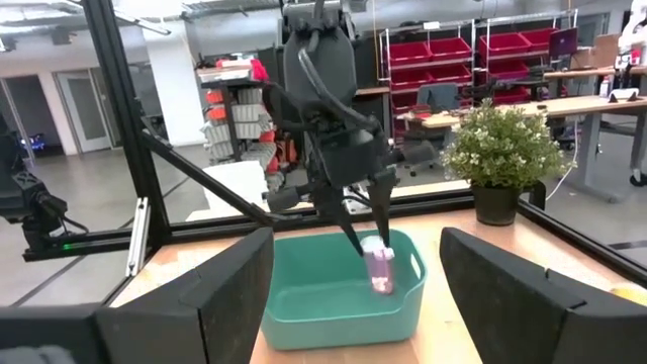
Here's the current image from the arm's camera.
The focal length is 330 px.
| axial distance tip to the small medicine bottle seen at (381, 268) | 26.6 cm. |
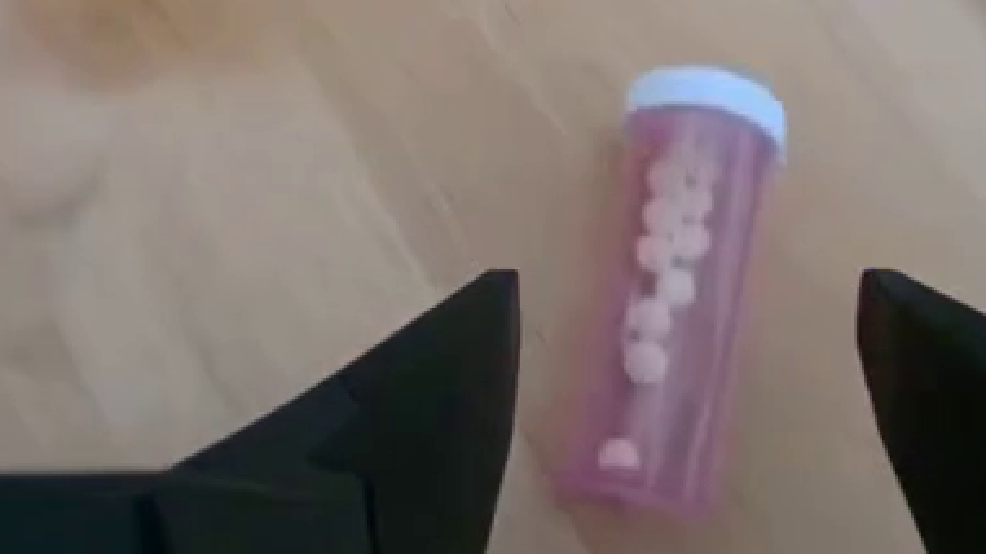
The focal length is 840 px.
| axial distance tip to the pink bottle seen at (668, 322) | 2.1 cm. |
